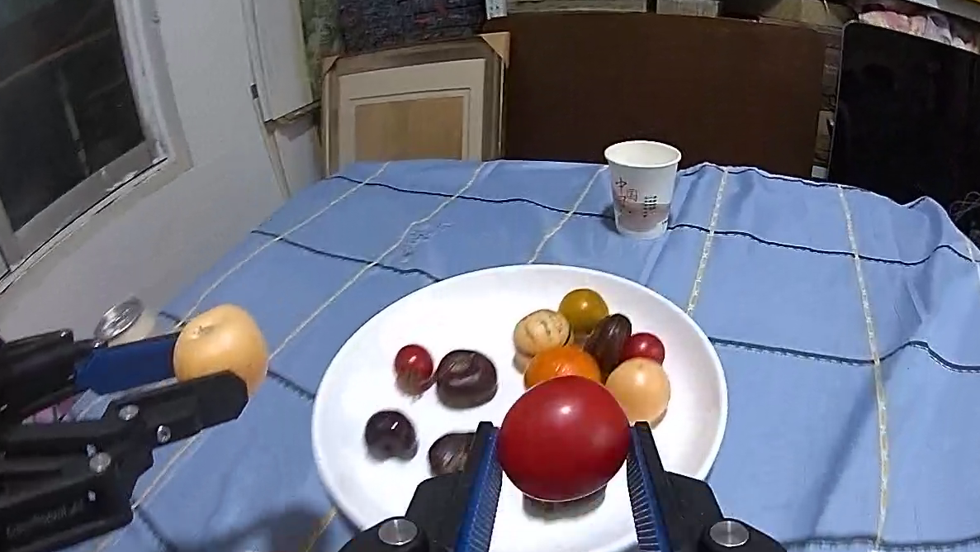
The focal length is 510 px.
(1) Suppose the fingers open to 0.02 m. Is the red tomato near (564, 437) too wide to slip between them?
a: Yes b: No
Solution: a
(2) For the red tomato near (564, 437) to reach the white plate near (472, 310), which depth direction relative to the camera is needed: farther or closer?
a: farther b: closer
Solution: a
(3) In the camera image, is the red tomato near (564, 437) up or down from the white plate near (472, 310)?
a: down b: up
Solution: a
